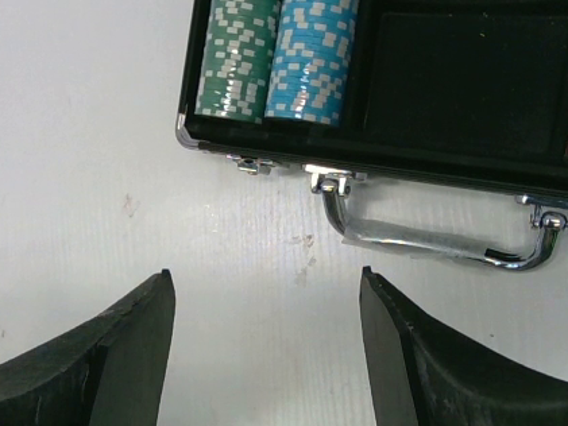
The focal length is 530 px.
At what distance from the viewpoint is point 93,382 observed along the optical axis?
0.285 ft

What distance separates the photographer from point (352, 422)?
0.956 ft

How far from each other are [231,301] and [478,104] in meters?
0.180

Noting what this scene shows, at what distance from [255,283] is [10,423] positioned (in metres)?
0.258

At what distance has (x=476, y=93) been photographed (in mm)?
261

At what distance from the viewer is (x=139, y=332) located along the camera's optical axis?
0.114 m

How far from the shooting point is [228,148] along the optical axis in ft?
0.944

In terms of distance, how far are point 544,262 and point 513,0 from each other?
0.402ft

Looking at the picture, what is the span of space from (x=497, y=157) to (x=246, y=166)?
12.6cm

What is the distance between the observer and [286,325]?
310mm

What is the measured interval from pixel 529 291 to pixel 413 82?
0.392 feet

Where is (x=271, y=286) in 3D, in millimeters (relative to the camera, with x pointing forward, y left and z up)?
(314, 7, -44)

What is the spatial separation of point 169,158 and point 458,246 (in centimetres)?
19.0

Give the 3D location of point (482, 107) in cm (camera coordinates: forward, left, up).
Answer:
(25.9, -9.8, 5.2)

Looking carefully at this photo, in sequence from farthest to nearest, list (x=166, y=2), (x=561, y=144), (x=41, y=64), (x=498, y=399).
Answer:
1. (x=41, y=64)
2. (x=166, y=2)
3. (x=561, y=144)
4. (x=498, y=399)

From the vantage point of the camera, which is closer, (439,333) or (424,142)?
(439,333)

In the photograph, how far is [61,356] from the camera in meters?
0.089

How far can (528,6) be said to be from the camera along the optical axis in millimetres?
243

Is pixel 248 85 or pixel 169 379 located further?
pixel 169 379

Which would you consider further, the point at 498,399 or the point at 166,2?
the point at 166,2

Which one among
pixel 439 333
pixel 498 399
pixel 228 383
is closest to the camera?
pixel 498 399

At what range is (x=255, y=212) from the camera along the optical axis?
1.050ft

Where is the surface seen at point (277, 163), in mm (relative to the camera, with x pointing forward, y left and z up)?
(279, 3, 26)
